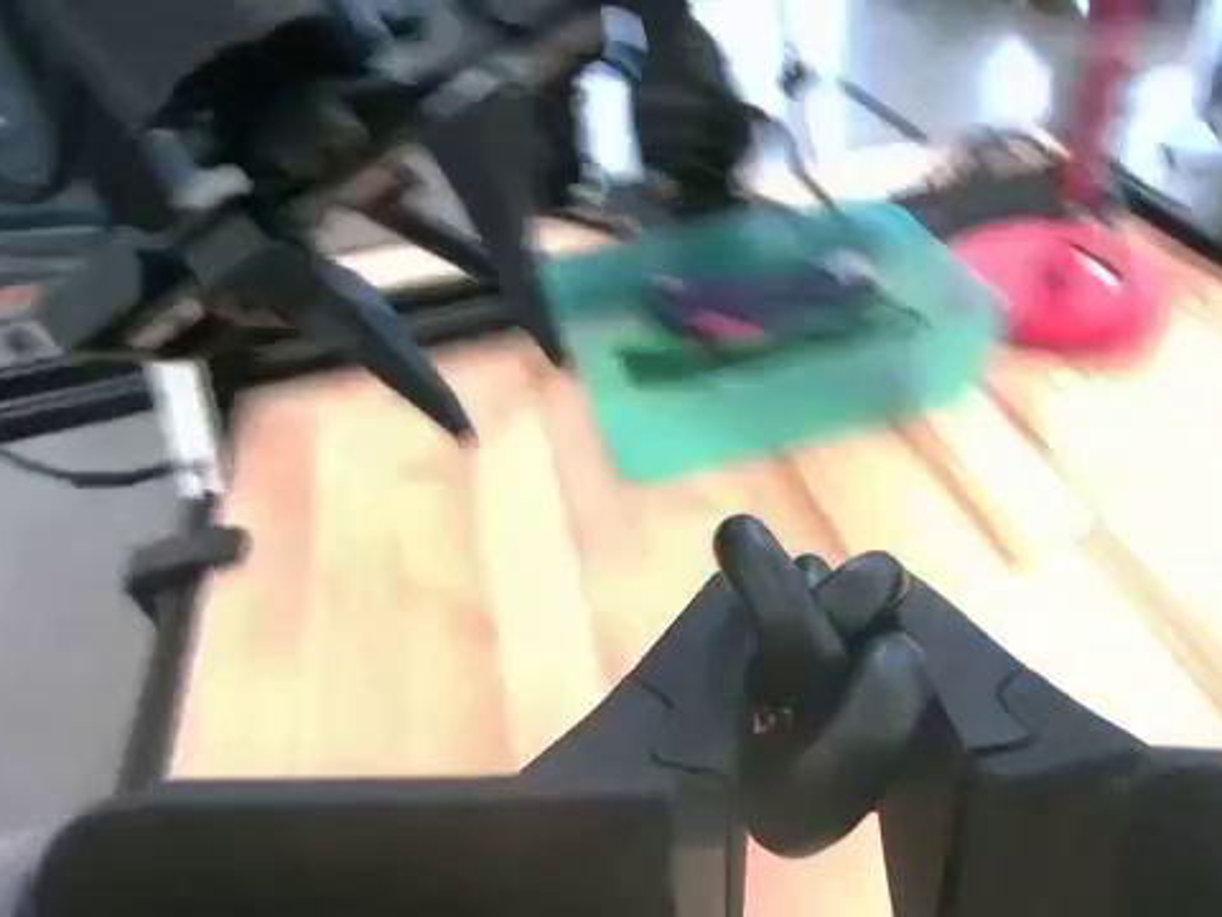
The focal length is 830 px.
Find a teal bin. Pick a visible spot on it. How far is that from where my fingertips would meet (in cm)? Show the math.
Where the fingertips would meet: at (797, 606), depth ≈ 10.9 cm
Teal bin: at (703, 419), depth ≈ 45.4 cm
Ahead = object depth - fingertip depth = 45.4 - 10.9 = 34.5 cm
Right of the fingertips ≈ -1.8 cm
Down from the fingertips ≈ -4.4 cm
Total distance = √(ahead² + right² + down²) = √(34.5² + (-1.8)² + (-4.4)²) = 34.8 cm
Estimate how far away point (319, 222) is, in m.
0.243
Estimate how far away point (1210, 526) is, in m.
0.443
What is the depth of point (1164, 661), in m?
0.381
